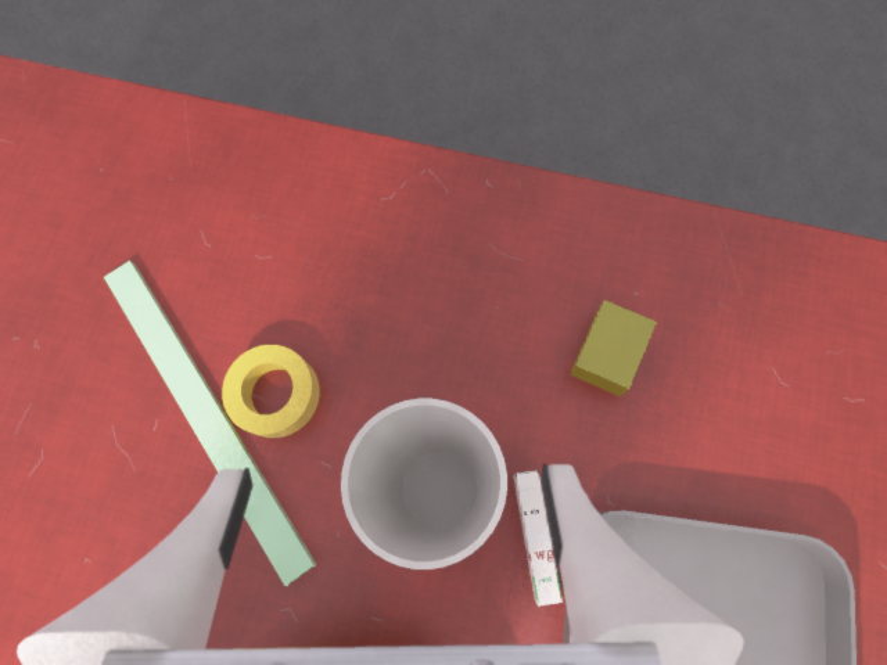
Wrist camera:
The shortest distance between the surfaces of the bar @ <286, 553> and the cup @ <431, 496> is 58 mm.
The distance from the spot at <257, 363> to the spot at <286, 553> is 113 mm.
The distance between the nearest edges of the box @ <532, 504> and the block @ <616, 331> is 64 mm.
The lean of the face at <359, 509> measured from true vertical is 6 deg.
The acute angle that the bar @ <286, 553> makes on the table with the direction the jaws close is 56 deg.
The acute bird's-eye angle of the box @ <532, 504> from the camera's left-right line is 82 deg.
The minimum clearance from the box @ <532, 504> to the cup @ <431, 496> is 17 mm.
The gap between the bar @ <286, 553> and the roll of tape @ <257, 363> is 6 mm.
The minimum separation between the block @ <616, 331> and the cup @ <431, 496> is 78 mm.
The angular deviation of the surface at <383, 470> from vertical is 6 deg.
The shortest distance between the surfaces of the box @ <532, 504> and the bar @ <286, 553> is 122 mm.
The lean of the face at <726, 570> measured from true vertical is 90 deg.
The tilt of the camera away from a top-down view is 16 deg.
